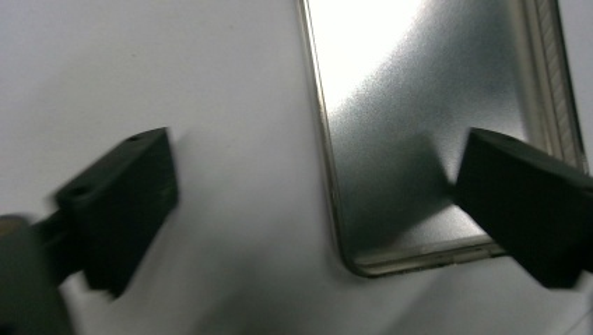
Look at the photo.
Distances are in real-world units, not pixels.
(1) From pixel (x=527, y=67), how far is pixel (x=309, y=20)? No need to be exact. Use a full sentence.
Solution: From pixel (x=527, y=67) to pixel (x=309, y=20) it is 8 centimetres.
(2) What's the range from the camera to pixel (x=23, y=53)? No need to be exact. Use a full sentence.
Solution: From where the picture was taken, pixel (x=23, y=53) is about 10 centimetres away.
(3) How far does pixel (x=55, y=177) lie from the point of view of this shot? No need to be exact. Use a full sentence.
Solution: From where the picture was taken, pixel (x=55, y=177) is about 9 centimetres away.
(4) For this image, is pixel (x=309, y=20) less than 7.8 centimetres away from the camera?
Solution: no
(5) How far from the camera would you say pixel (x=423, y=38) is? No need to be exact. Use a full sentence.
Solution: The estimated depth of pixel (x=423, y=38) from the camera is 10 centimetres.
